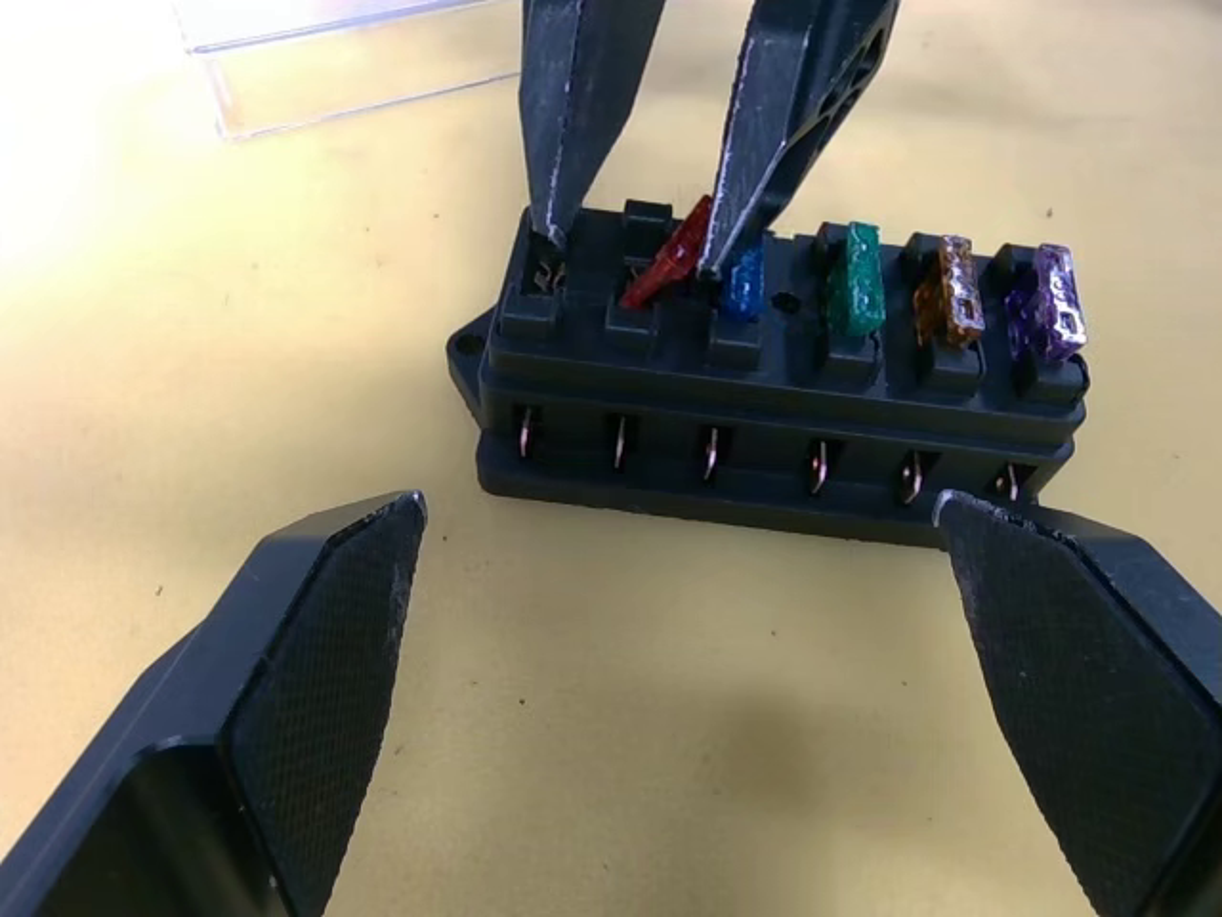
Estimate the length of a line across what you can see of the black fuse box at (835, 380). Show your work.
Real span ≈ 11.3 cm
Endpoints: (452, 337), (1084, 408)
Span in pixels = √((1084 − 452)² + (408 − 337)²) = 636 px
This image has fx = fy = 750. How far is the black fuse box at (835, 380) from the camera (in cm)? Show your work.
Depth = focal length × real span ÷ span in pixels = 750 × 11.3 ÷ 636 = 13.3 cm
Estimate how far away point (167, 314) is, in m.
0.155
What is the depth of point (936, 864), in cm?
10.2
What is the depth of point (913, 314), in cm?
13.1
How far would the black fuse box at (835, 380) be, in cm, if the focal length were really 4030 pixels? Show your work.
Depth = focal length × real span ÷ span in pixels = 4030 × 11.3 ÷ 636 = 71.6 cm
